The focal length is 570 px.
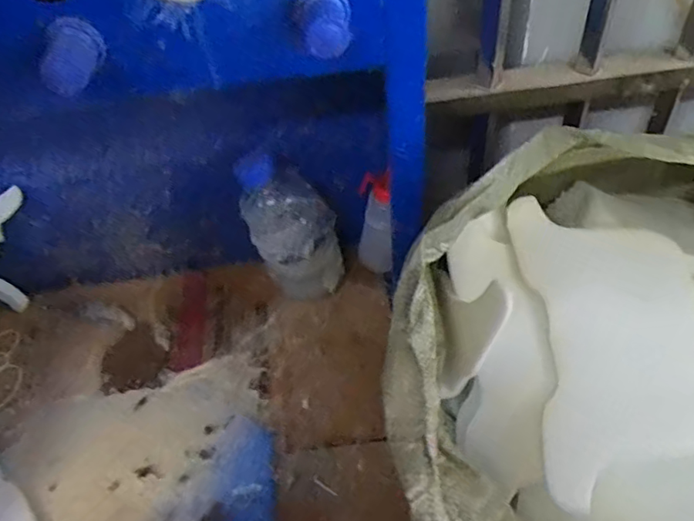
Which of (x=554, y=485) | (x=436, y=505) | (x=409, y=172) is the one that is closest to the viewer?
(x=436, y=505)

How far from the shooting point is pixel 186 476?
520mm

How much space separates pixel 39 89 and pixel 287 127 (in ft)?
0.725

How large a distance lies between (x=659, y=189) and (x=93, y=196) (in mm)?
650

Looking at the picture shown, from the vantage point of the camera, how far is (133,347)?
62.5 centimetres

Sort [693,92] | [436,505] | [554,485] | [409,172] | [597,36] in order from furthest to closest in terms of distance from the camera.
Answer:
[693,92], [597,36], [409,172], [554,485], [436,505]

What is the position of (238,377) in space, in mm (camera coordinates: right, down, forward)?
(-112, 120, 586)

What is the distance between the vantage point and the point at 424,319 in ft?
1.345

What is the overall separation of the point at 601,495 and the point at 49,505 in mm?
465

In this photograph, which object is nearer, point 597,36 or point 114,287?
point 597,36

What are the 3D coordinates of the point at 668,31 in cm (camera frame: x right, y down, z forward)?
(33.1, -23.6, 58.6)

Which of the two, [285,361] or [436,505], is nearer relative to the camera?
[436,505]

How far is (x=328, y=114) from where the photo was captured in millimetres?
550

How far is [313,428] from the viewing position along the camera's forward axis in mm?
548

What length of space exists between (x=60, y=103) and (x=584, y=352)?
46.0 cm

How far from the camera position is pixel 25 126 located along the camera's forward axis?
0.467 meters

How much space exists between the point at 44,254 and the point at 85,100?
9.67 inches

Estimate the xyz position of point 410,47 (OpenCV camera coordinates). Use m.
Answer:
(0.045, -0.151, 0.403)

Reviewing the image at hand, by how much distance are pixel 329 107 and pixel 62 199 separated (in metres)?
0.303

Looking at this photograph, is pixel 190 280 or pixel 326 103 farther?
pixel 190 280

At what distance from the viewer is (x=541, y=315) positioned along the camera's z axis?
1.582 ft

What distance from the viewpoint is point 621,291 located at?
1.571 ft

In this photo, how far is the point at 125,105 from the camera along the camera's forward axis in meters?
0.461
